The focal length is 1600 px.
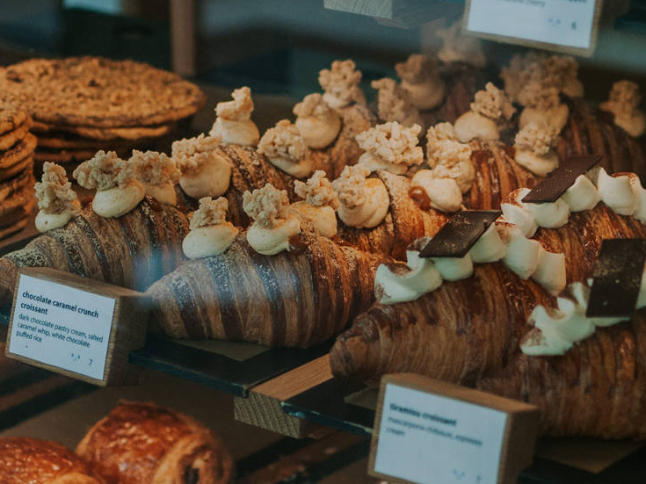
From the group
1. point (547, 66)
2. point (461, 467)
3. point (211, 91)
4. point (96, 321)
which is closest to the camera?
point (461, 467)

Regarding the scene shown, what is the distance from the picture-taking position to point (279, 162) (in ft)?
7.40

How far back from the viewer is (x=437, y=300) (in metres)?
1.76

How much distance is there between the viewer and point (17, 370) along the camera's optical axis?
299cm

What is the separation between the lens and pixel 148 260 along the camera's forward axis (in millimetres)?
2022

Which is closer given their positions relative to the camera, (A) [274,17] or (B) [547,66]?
(B) [547,66]

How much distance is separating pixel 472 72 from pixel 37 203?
2.21ft

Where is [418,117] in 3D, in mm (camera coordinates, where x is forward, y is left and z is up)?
(2397, -141, 185)

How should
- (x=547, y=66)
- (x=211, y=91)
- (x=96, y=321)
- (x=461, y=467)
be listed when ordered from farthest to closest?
(x=211, y=91), (x=547, y=66), (x=96, y=321), (x=461, y=467)

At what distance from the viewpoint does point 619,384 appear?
164 centimetres

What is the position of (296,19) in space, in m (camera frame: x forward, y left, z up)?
(2.89, 0.05, 0.40)

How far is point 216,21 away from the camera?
3.06 m

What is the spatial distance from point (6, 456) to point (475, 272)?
3.25 feet

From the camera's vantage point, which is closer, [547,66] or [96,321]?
[96,321]

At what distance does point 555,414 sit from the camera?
1.64 metres

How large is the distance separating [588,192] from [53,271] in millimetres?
662

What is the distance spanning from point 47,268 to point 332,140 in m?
0.51

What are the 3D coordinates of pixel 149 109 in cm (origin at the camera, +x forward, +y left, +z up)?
(264, 29, 22)

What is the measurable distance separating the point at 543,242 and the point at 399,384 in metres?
0.37

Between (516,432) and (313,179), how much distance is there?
0.62 meters

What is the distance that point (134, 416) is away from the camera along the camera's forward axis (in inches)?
103

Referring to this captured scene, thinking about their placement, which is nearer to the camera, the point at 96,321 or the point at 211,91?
the point at 96,321

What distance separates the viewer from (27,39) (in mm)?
3106
